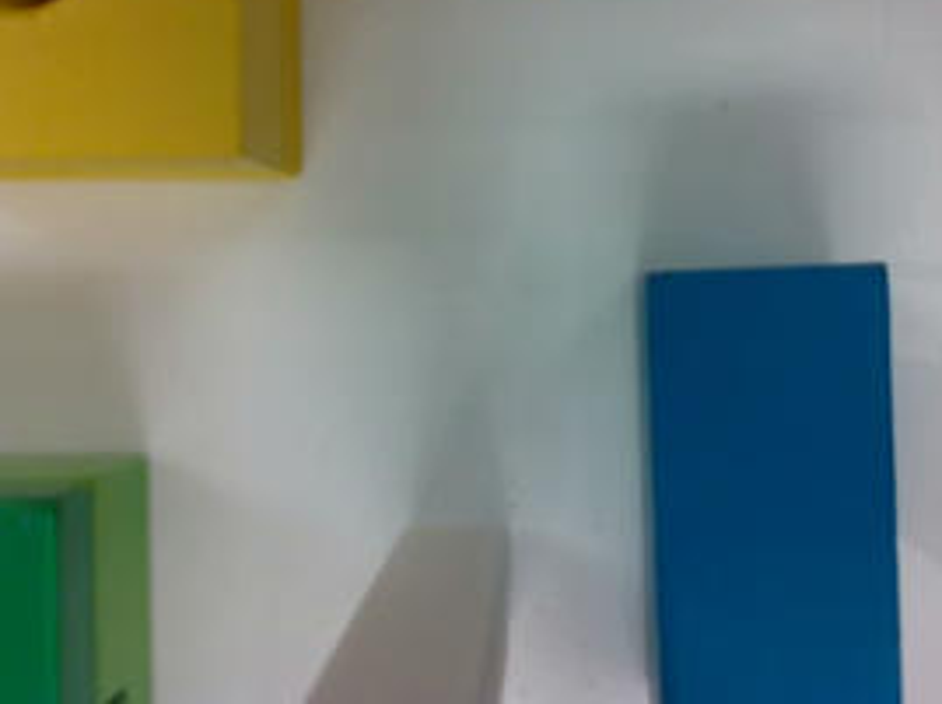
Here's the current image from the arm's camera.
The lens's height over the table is 153 millimetres.
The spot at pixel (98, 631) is 19 millimetres above the table.
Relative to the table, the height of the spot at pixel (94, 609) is 20 millimetres.
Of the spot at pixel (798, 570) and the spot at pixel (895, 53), the spot at pixel (895, 53) is lower.
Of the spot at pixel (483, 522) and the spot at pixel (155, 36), the spot at pixel (155, 36) is higher.
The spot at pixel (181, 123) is 29 millimetres above the table.
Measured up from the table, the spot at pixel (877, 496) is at 30 millimetres.
